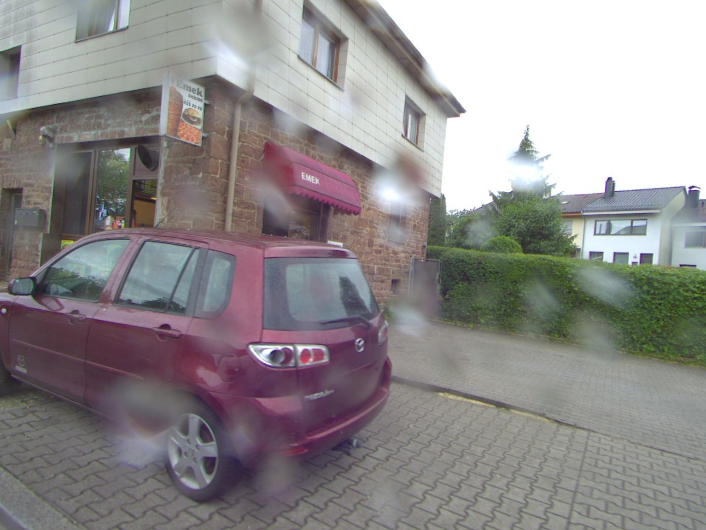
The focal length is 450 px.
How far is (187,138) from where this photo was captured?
695 centimetres

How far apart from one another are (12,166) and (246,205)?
640 cm

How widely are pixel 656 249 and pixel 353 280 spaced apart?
4015cm

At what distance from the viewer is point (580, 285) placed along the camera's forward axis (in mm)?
11189

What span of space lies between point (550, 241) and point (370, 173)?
32.0 feet

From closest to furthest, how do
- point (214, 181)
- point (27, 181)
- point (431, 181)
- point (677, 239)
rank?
point (214, 181) < point (27, 181) < point (431, 181) < point (677, 239)

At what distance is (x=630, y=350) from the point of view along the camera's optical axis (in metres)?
10.6

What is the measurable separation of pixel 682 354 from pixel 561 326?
260cm

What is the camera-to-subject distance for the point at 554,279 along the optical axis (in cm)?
1151

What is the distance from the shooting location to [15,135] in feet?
34.1

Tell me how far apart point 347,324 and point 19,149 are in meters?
10.7

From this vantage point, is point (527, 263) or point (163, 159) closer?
point (163, 159)

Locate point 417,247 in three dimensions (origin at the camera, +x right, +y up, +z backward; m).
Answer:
(2.10, 0.54, -14.57)

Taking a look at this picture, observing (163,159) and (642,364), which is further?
(642,364)

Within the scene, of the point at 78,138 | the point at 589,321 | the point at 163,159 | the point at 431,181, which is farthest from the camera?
the point at 431,181

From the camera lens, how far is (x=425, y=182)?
14.0m

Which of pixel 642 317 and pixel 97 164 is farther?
pixel 642 317

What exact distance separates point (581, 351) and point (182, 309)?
9.49 meters

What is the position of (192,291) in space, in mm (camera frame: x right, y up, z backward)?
(-988, -157, -2839)

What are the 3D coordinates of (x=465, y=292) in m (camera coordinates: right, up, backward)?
(3.18, -0.75, -12.64)

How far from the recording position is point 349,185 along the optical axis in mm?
9581

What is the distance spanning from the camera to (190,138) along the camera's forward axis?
22.9ft

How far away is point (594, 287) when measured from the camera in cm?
1105
